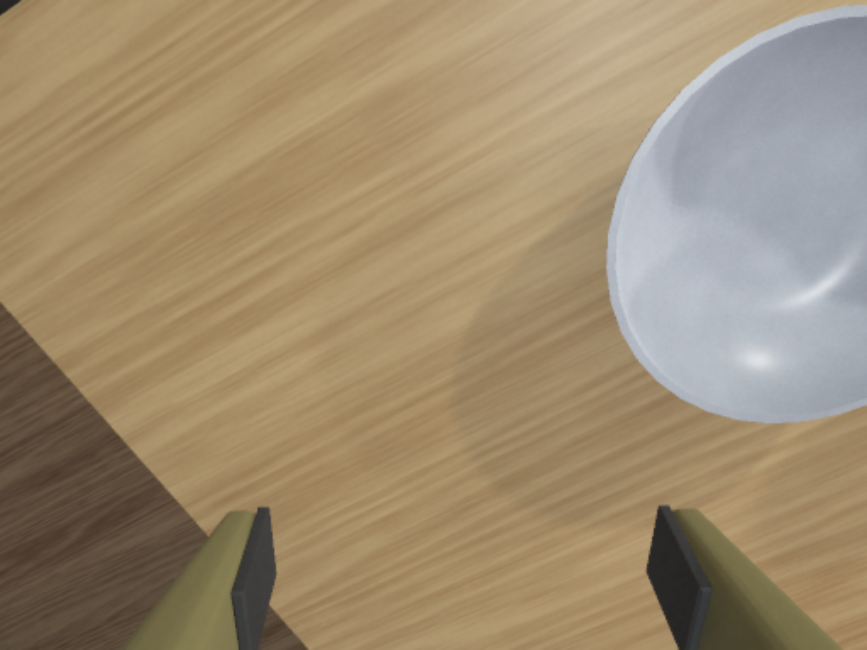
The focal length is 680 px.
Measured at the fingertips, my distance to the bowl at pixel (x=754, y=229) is 0.178 meters.
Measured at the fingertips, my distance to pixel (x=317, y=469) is 0.169 meters.
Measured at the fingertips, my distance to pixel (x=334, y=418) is 0.156 meters.
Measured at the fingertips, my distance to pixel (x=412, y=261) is 0.139 meters.
